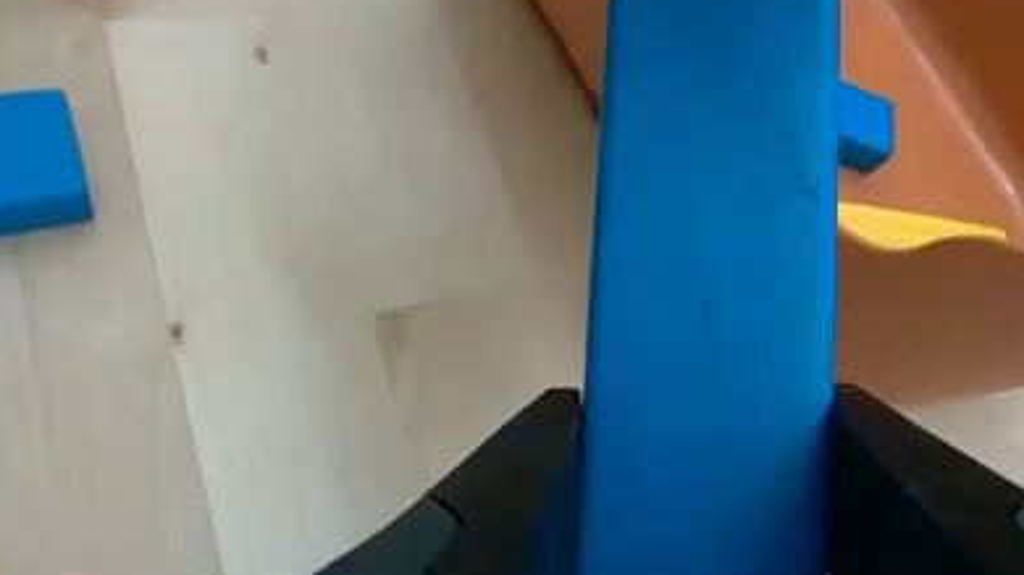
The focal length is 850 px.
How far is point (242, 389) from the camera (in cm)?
20.1
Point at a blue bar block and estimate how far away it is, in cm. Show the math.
Pixel: (707, 382)
Edges: (588, 338), (832, 347)
Size in pixels = sqrt((832 - 588)**2 + (347 - 338)**2) = 244 px
Real size ~ 2.8 cm
Distance from the camera = focal length * real size / size in pixels = 850 * 2.8 / 244 = 9.8 cm
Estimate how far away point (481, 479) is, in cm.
7.7
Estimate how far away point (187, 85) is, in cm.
22.7
